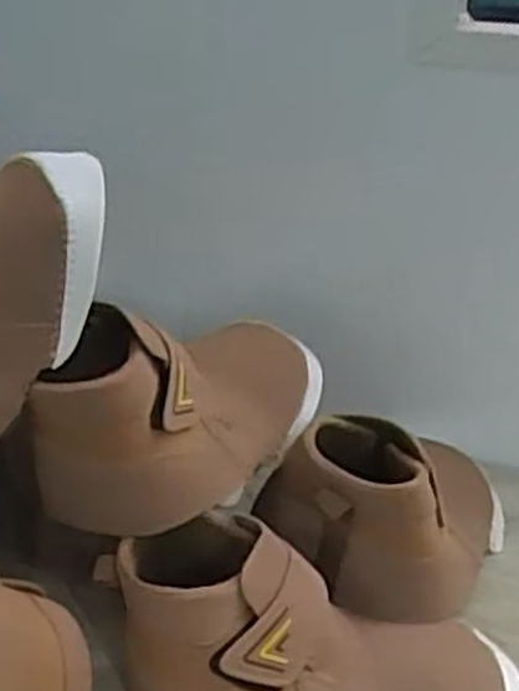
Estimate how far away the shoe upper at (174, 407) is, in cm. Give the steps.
Edges: (27, 405), (319, 405)
Actual size ≈ 19.3 cm
Size in pixels = 319 - 27 = 292 px
Focal length ≈ 930 px
Depth = focal length · actual size / size in pixels = 930 · 19.3 / 292 = 61.5 cm
